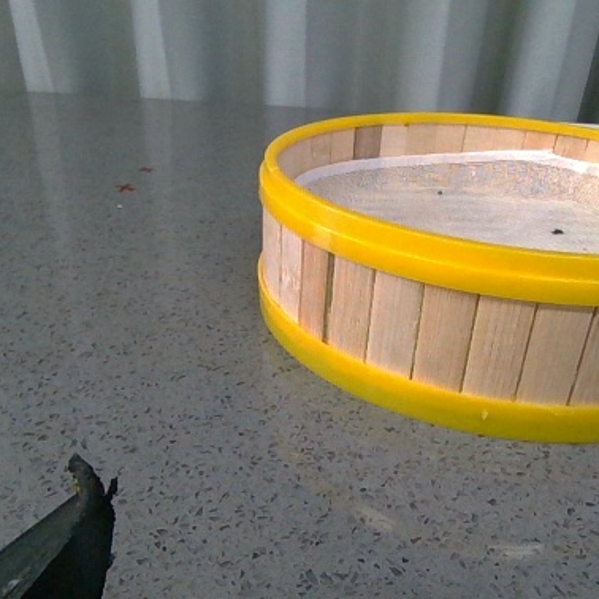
**Looking at this frame, how far are the fingertips from the steamer basket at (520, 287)?**
About 113 mm

